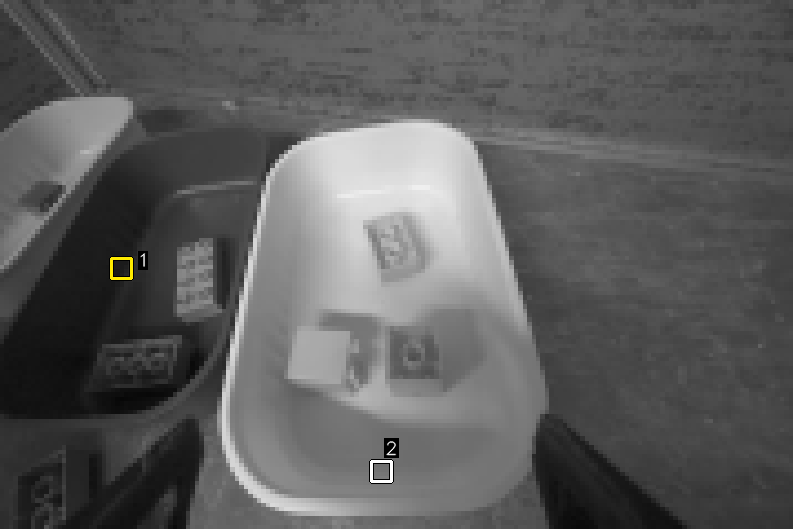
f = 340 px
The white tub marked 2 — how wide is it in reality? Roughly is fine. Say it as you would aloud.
Sixteen centimetres.
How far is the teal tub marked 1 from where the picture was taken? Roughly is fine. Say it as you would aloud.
Thirty-one centimetres.
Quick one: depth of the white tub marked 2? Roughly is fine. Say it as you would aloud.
Twenty centimetres.
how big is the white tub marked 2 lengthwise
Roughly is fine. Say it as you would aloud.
Twenty-four centimetres.
